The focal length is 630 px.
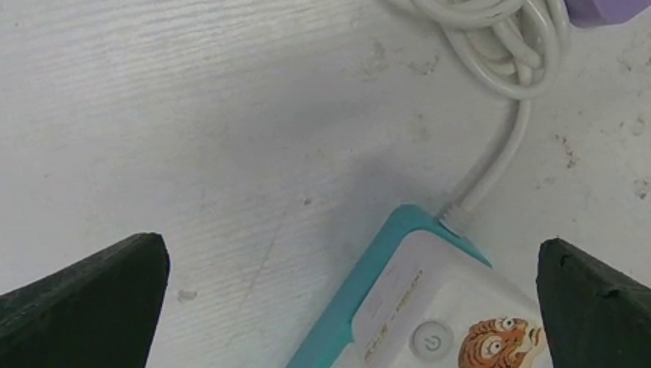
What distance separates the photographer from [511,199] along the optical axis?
0.307 metres

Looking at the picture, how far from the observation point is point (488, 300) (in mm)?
218

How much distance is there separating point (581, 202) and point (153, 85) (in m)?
0.213

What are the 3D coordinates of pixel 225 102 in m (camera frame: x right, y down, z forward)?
(-0.044, -0.036, 0.287)

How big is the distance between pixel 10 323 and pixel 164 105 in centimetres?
20.0

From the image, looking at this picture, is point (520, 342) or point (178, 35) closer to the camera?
point (520, 342)

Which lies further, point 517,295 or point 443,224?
point 443,224

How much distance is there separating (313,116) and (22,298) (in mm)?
197

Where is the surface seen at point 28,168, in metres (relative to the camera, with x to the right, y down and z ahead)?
(-0.130, -0.007, 0.285)

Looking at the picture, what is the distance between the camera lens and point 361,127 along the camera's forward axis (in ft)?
0.964

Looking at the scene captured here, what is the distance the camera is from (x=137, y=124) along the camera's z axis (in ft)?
0.936

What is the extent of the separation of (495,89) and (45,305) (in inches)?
9.13

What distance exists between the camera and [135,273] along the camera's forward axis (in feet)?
0.438

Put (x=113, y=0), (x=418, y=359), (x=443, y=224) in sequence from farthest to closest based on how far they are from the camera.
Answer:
(x=443, y=224)
(x=113, y=0)
(x=418, y=359)

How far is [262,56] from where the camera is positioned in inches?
11.17

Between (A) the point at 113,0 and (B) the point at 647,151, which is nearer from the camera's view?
(A) the point at 113,0

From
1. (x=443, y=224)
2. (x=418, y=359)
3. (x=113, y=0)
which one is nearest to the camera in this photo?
(x=418, y=359)

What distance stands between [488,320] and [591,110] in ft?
0.455

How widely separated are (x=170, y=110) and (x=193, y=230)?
0.056m

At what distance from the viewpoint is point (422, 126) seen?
29.6 cm

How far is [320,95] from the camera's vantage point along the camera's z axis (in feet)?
0.949

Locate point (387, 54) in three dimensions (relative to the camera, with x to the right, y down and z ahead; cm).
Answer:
(2.9, -5.9, 28.8)

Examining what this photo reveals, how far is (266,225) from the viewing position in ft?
0.983
